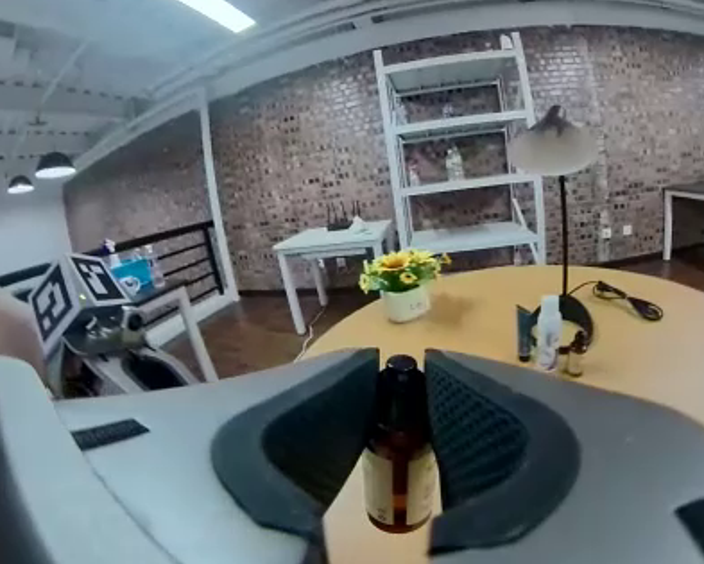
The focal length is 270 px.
[request] Which object lies further away from the lens, point (348, 323) or point (472, 88)?
[reply] point (472, 88)
[request] Guess how far point (563, 106) is from the lens.
[reply] 1.58 metres
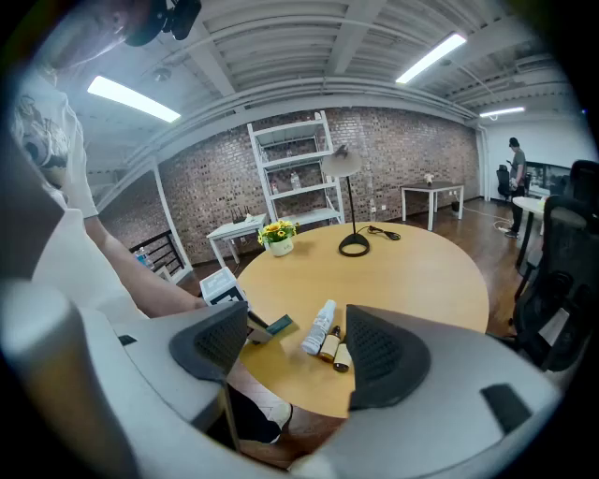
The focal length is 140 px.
[request] Which object lies further away from the lens, point (177, 197) or the white bottle at (318, 328)?
[reply] point (177, 197)
[request] Guess how far point (315, 120) is from the lens.
[reply] 1.54 metres
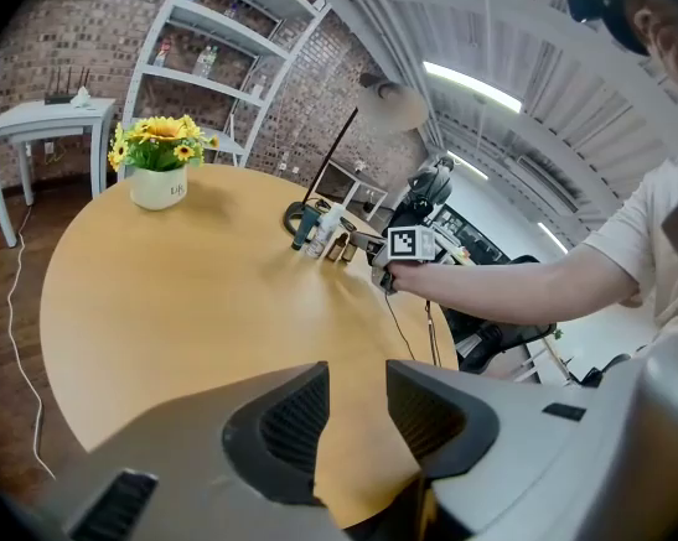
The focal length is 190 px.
[request] Which object lies further away from the lens, point (450, 316) or the dark bottle at (301, 225)?
[reply] point (450, 316)
[request] Guess how far point (434, 295) is from the lens.
[reply] 0.34 metres
